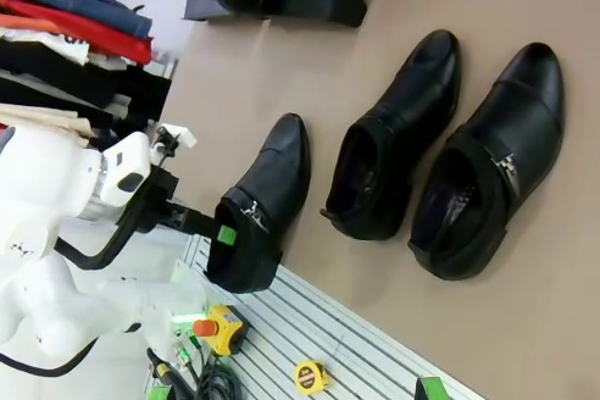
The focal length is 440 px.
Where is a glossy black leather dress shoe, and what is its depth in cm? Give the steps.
Position in the image: (266, 200)
Edge pixels: (226, 290), (296, 115)
Size in pixels = √((296 − 226)² + (290 − 115)²) = 188 px
True size ≈ 27.2 cm
Depth = focal length × true size ÷ size in pixels = 440 × 27.2 ÷ 188 = 63.7 cm
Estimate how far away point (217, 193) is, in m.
0.786
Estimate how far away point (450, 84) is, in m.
0.458
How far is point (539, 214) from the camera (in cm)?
40.5
